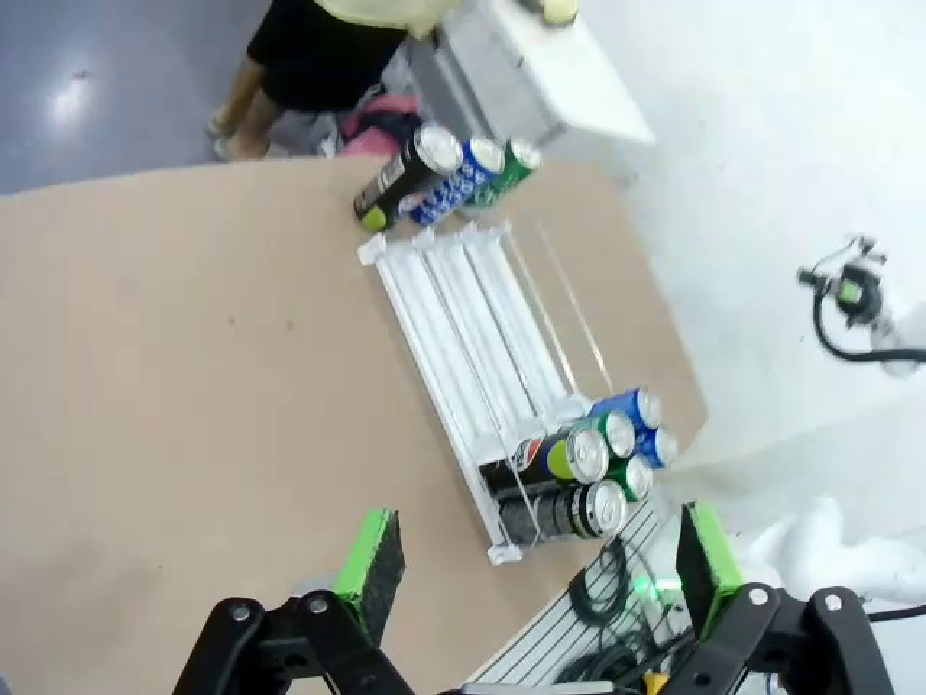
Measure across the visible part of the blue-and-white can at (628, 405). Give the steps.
Real size: about 6.7 cm
Opposite edges: (608, 398), (660, 417)
Size in the image = sqrt((660 - 608)^2 + (417 - 398)^2) = 55 px
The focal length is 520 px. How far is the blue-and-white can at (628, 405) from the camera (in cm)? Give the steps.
Depth = focal length * real size / size in the image = 520 * 6.7 / 55 = 63.3 cm
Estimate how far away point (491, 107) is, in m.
2.389
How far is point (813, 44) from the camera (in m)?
1.263
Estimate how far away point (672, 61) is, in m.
1.649
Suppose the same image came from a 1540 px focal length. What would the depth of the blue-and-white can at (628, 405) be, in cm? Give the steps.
Depth = focal length * real size / size in the image = 1540 * 6.7 / 55 = 187.6 cm
